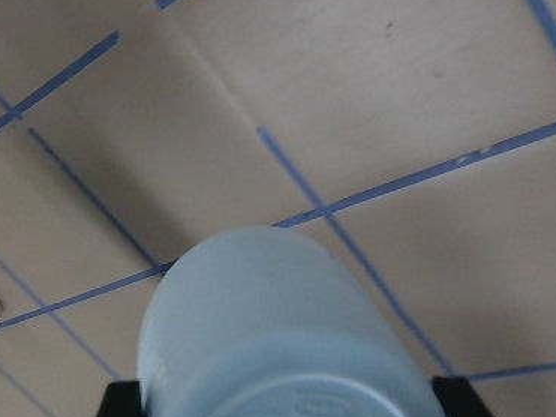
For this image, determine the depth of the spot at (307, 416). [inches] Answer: 5.0
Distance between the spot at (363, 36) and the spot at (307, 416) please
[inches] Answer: 16.9
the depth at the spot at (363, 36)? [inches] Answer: 20.5
